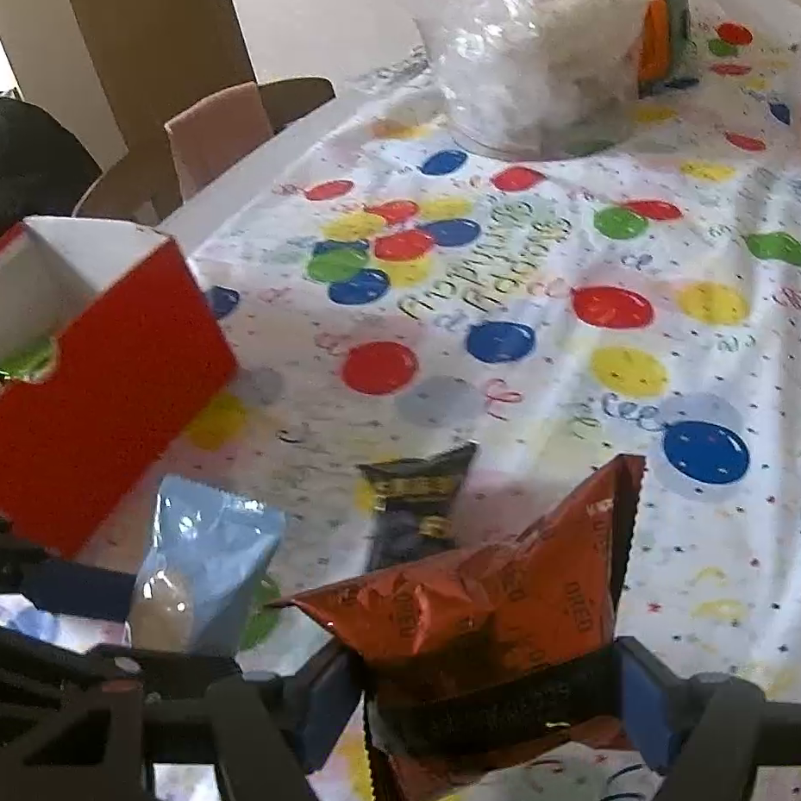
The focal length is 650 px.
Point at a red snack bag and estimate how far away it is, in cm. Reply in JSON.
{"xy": [480, 645], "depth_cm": 12.2}
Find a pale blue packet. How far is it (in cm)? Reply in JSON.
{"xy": [216, 540], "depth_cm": 19.0}
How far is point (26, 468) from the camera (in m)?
0.263
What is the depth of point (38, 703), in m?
0.108
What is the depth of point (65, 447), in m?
0.282
